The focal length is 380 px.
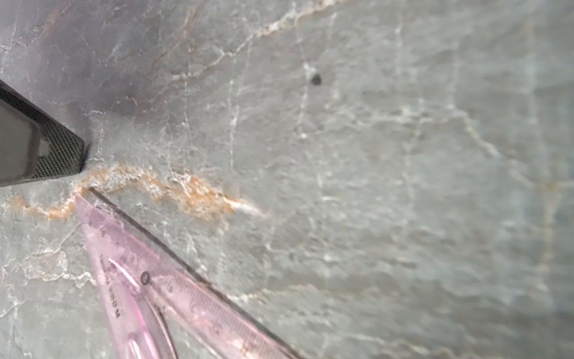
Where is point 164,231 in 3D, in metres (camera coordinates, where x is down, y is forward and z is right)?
(0.016, 0.122, -0.041)

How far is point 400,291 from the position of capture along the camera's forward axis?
86mm

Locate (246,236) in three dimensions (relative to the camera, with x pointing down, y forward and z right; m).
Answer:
(0.015, 0.106, -0.012)

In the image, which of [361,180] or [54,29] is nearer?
[361,180]

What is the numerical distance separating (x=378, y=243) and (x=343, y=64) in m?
0.042

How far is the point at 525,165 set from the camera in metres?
0.082

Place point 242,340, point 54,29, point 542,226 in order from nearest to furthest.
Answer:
point 542,226
point 242,340
point 54,29

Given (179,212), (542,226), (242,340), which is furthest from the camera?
(179,212)

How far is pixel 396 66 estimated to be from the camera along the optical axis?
0.320 ft

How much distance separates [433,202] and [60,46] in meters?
0.197

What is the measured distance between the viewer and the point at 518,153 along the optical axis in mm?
83

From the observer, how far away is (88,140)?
158 millimetres

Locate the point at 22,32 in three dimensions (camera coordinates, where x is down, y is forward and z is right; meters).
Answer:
(-0.093, 0.228, -0.175)

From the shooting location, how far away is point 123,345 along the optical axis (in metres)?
0.120

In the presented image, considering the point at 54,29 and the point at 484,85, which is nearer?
the point at 484,85

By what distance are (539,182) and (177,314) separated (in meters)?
0.090

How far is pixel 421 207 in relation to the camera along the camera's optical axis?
88mm

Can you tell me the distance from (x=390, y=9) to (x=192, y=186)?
6.8cm

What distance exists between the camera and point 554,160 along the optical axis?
80mm

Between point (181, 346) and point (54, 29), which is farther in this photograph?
point (54, 29)

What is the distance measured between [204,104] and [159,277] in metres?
0.055

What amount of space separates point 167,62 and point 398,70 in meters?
0.082

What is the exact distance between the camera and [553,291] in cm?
7.6
